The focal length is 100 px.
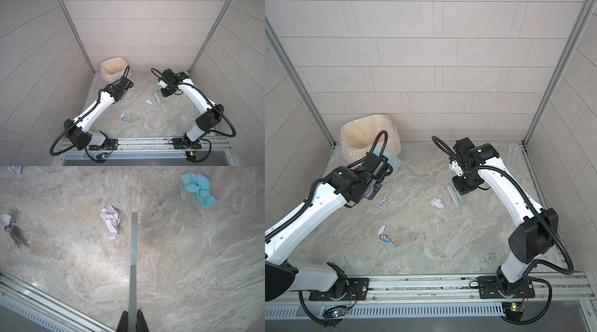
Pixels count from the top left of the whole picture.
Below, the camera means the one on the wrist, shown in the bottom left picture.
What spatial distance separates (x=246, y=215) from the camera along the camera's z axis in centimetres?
24.9

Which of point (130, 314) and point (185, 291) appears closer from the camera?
point (130, 314)

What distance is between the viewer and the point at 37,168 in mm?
255

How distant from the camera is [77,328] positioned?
13.05 inches

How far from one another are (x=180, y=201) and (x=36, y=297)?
51.0 centimetres

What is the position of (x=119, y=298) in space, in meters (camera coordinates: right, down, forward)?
(-0.041, 0.143, 0.305)

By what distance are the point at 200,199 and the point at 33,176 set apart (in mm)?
400

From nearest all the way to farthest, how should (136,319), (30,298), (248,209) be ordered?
(136,319) → (248,209) → (30,298)

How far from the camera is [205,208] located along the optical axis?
0.25m

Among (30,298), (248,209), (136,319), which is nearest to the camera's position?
(136,319)

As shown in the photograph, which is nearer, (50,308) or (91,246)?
(91,246)

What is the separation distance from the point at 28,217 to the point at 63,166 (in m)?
0.16

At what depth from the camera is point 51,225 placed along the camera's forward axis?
0.28m

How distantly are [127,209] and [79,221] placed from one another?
0.13 meters

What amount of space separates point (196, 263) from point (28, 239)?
1.558 feet

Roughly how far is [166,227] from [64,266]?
12.12 inches

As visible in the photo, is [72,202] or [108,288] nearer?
[72,202]

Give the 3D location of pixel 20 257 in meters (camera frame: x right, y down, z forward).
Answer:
(-0.341, 0.022, 0.299)

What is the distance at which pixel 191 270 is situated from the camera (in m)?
0.28

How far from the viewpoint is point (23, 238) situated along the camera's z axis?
28.8 centimetres

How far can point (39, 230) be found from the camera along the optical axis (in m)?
0.28

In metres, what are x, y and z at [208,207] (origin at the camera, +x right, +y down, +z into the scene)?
(0.167, -0.085, 0.240)

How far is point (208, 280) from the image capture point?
0.920 ft
